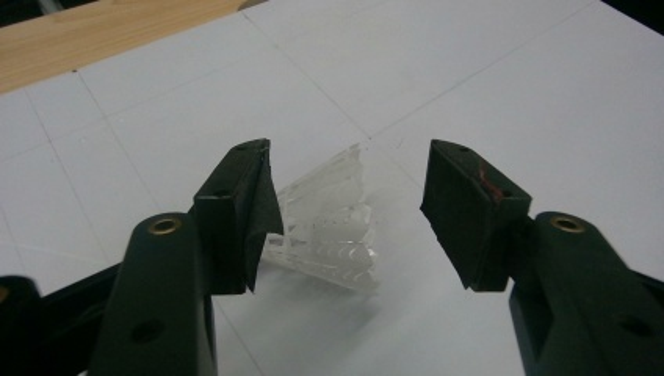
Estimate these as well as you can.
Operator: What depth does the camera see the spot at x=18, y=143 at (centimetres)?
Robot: I'd estimate 18.5cm.
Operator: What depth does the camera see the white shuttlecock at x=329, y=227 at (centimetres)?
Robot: I'd estimate 12.1cm.
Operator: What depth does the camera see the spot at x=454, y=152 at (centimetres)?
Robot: I'd estimate 10.1cm.
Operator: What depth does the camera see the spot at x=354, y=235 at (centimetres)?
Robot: I'd estimate 11.7cm.
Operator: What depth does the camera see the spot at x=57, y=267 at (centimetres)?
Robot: I'd estimate 15.4cm.
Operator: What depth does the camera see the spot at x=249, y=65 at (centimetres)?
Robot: I'd estimate 22.9cm.
